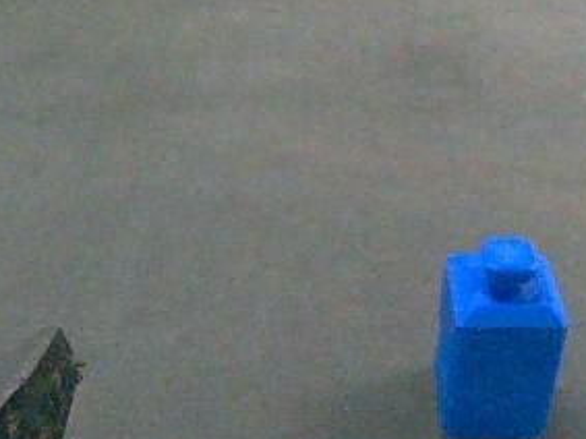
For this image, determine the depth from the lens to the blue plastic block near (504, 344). Its depth is about 33.1 centimeters.
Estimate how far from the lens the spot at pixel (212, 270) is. Roughly 47.2 centimeters.
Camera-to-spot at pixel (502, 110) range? Approximately 64.1 centimeters.
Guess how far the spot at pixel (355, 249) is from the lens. Approximately 48.5 centimeters.
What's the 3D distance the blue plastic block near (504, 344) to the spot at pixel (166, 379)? Estimated: 16.2 centimeters.
